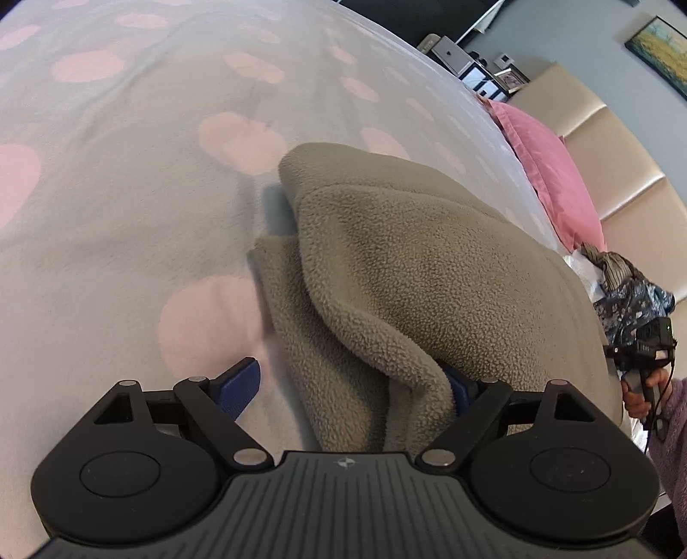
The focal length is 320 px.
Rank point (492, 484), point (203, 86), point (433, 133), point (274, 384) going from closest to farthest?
point (492, 484)
point (274, 384)
point (203, 86)
point (433, 133)

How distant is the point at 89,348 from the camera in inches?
3.75

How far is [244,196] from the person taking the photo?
19.0 cm

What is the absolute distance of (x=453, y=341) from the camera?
129mm

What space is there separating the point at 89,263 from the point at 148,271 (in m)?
0.03

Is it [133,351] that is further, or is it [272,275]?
[272,275]

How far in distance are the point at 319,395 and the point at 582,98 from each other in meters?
1.76

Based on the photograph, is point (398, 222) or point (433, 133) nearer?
point (398, 222)

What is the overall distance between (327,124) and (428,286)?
0.782 feet

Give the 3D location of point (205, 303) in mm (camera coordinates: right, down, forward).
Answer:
(-64, 8, 135)

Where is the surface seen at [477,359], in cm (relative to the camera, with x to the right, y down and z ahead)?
(5.5, 3.0, 12.4)

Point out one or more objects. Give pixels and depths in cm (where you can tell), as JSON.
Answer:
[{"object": "dark patterned garment", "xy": [631, 301]}, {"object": "grey cover", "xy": [129, 241], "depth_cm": 13.0}, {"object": "tan fleece", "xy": [408, 258], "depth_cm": 14.6}, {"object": "pink pillow", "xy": [554, 172], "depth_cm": 85.9}]

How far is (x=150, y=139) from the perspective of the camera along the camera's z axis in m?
0.17

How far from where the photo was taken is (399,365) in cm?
11.7

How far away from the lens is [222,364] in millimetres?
127

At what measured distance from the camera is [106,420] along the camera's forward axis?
0.222ft

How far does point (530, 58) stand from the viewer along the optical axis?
135.5cm

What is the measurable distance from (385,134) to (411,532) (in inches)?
16.03
